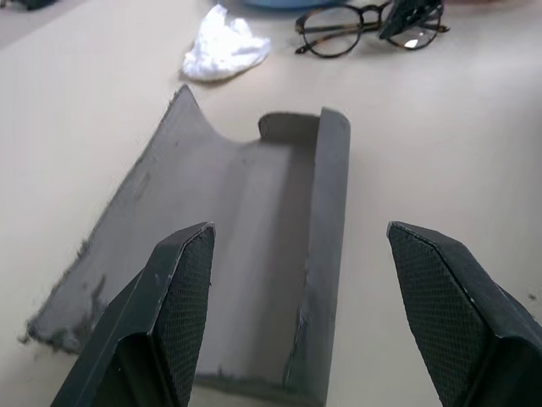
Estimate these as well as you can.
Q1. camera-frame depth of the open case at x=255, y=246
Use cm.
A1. Depth: 16.9cm.

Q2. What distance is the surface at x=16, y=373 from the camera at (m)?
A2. The camera is 0.142m from the surface at x=16, y=373.

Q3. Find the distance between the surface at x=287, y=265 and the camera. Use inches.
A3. It's about 6.3in away.

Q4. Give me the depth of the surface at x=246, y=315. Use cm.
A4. 14.6cm, roughly.

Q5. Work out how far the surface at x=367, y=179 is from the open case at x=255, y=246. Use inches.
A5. Around 2.9in, point to point.

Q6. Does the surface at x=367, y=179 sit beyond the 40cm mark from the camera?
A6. No

